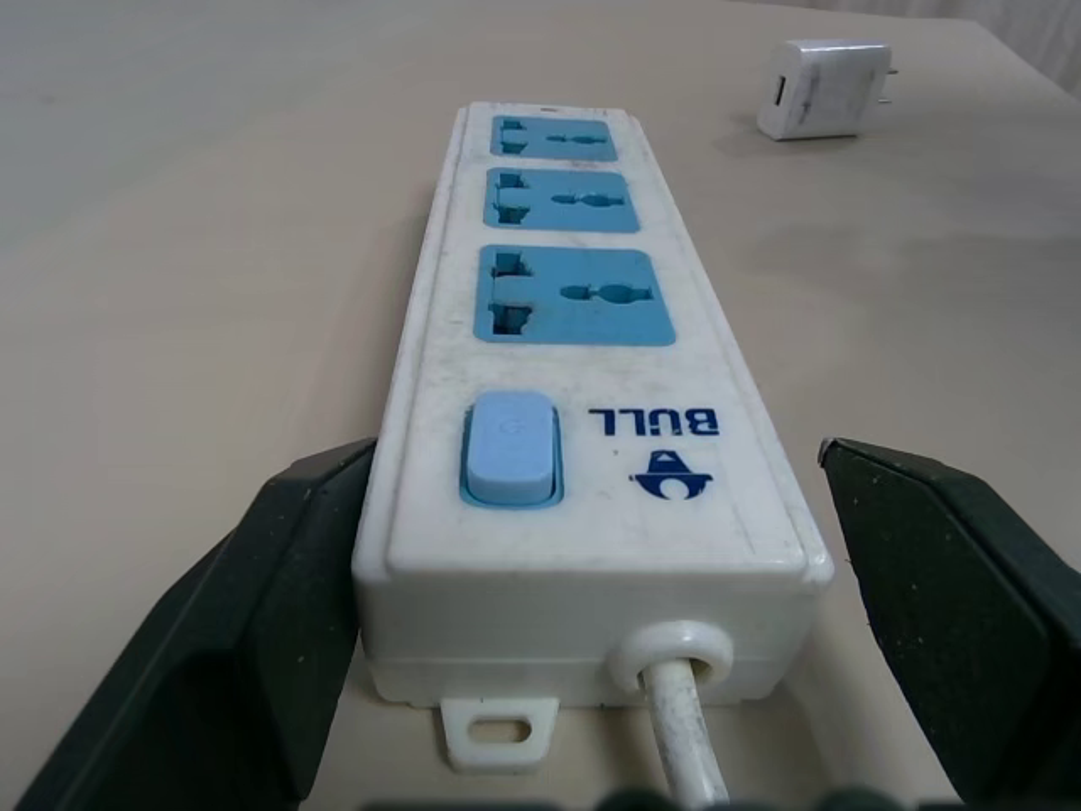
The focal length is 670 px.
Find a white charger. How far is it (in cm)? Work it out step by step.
Position in the image: (826, 90)
Endpoints: (767, 91), (882, 91)
Span in the image = 882 − 767 = 115 px
True span ≈ 5.0 cm
Distance = focal length × true span ÷ span in the image = 670 × 5.0 ÷ 115 = 29.1 cm
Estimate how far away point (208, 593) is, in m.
0.063
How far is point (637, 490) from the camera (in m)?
0.085
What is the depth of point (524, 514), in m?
0.081
